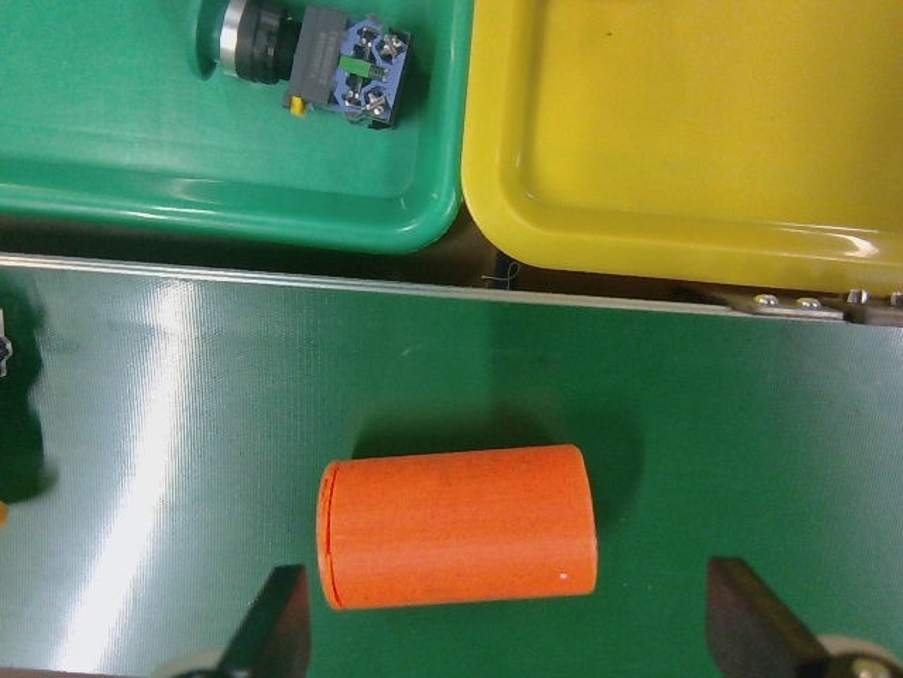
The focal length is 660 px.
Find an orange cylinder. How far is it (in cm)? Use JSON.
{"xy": [456, 524], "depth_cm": 18.9}
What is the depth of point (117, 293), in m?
0.211
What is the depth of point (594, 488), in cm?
22.3
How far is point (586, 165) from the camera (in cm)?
26.7
